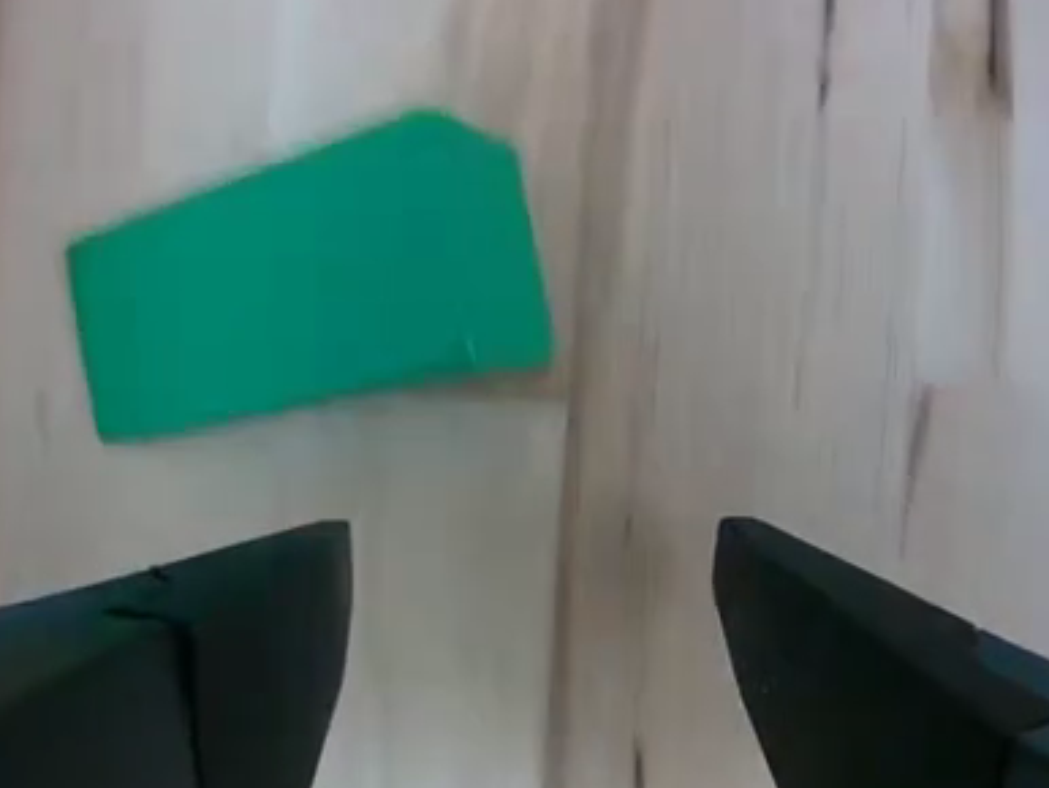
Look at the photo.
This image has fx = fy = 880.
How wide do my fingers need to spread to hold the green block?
1.2 in.

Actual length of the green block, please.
2.5 in.

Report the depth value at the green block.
4.3 in.

